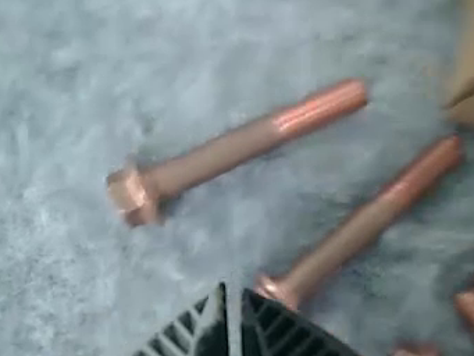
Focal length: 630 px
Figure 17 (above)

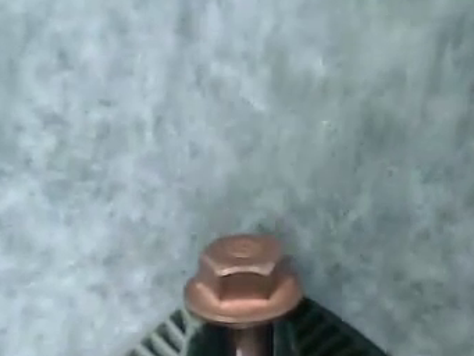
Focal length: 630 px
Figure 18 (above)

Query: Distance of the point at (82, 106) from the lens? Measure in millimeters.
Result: approx. 121 mm
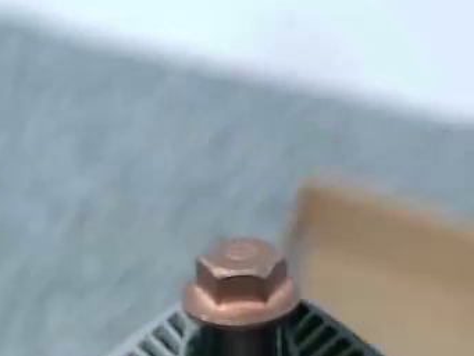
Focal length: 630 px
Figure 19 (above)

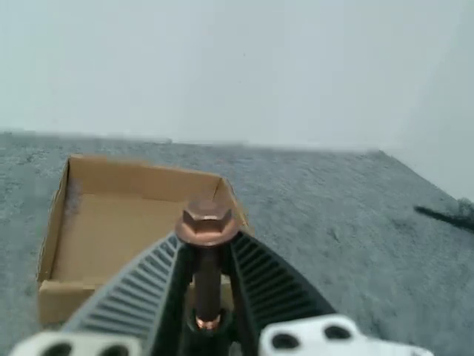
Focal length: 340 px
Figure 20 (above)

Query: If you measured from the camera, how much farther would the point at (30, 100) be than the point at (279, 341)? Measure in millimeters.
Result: approx. 379 mm
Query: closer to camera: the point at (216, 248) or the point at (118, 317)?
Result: the point at (118, 317)
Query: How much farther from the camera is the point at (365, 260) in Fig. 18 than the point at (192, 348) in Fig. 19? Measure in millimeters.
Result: 20 mm
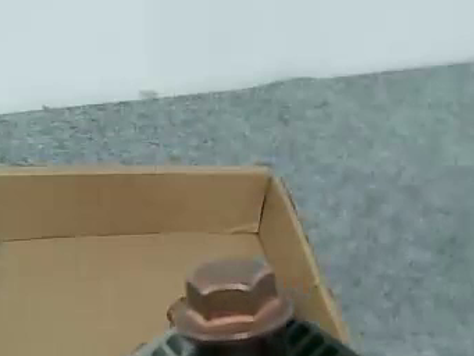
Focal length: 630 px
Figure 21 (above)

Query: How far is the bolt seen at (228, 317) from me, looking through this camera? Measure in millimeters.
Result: approx. 111 mm
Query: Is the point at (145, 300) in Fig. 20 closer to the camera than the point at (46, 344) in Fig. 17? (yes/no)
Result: yes
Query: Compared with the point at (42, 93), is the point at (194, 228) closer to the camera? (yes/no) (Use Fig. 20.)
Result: yes
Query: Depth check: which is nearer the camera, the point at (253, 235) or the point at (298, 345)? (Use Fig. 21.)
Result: the point at (298, 345)
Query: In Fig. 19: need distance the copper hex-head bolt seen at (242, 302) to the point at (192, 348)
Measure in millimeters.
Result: approx. 12 mm
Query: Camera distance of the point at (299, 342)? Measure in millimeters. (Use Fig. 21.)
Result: approx. 112 mm
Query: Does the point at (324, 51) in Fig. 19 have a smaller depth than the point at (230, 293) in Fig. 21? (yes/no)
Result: no
